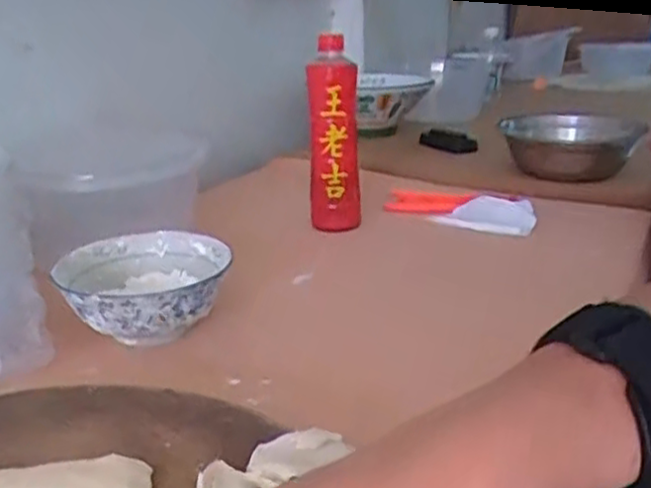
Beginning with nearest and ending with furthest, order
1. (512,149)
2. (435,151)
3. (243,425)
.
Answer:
1. (243,425)
2. (512,149)
3. (435,151)

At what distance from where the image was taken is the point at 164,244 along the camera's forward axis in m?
0.690

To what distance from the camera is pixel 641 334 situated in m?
0.221

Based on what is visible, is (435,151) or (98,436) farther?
(435,151)

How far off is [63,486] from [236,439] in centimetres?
9.6

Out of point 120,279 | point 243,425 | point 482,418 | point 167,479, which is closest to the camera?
point 482,418

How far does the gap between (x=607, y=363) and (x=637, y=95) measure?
126.1 centimetres

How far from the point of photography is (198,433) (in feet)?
1.353

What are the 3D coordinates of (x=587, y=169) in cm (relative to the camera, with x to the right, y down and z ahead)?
(35.9, -10.2, 97.5)

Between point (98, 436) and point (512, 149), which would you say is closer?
point (98, 436)

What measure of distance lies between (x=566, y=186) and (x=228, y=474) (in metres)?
0.761

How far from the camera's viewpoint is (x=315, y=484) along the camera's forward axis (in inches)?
7.93

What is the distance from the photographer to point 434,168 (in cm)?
106.7

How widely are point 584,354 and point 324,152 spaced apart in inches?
26.38

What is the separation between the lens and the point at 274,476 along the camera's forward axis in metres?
0.359

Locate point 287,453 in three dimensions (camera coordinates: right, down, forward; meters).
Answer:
(-0.020, 0.111, 0.377)

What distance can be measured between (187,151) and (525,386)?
72.6 cm

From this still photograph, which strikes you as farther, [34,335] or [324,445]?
[34,335]

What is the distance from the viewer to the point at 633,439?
0.208 metres

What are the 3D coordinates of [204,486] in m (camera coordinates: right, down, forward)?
(-0.060, 0.121, 0.355)

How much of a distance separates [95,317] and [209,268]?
122 mm

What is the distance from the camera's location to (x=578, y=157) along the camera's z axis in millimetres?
949

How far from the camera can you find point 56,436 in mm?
417
